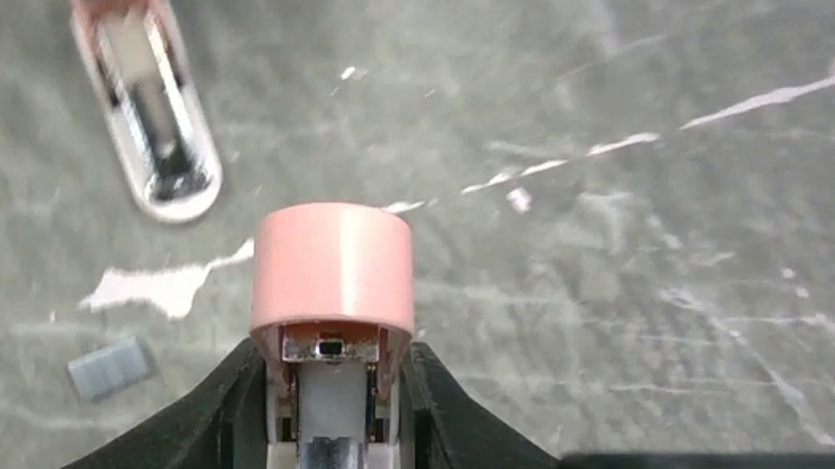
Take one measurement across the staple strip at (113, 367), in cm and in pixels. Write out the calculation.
Real size ~ 2.5 cm
Endpoints: (74, 386), (150, 351)
Size in pixels = sqrt((150 - 74)**2 + (386 - 351)**2) = 84 px
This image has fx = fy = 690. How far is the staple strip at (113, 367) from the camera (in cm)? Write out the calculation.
Depth = focal length * real size / size in pixels = 690 * 2.5 / 84 = 20.5 cm
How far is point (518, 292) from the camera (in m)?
0.249
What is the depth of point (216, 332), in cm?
22.3
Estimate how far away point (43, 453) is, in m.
0.209
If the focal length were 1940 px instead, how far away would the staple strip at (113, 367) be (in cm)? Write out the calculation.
Depth = focal length * real size / size in pixels = 1940 * 2.5 / 84 = 57.7 cm
